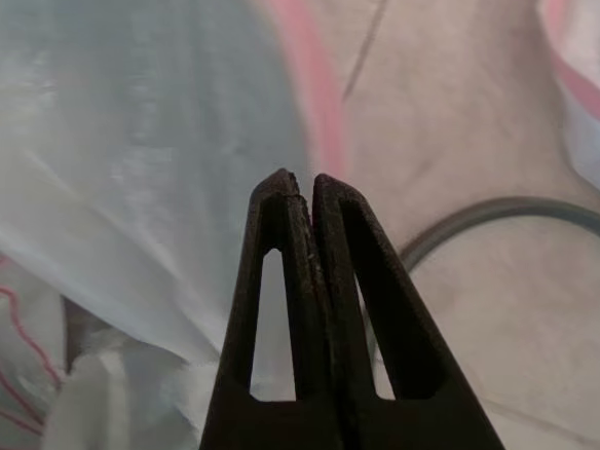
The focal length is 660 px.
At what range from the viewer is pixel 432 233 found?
0.495 metres

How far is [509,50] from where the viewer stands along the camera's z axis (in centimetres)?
49.7

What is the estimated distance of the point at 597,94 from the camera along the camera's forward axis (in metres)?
0.399

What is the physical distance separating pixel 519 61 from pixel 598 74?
0.087 metres

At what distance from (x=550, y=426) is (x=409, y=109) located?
0.263 metres

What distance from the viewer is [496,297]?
0.505 metres

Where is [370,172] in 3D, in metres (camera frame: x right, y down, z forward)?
(0.051, -0.039, 0.494)

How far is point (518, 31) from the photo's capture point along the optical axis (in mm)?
497

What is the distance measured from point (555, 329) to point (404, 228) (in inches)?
5.41

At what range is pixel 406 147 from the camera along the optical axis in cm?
49.5

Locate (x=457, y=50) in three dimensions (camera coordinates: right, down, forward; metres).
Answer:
(0.115, -0.128, 0.494)

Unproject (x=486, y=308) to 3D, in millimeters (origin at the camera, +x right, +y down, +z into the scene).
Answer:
(138, 63, 505)

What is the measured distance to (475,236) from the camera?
0.501 meters

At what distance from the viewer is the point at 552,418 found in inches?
20.21

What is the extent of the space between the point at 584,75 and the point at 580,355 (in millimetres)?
220

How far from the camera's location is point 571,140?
0.496 metres
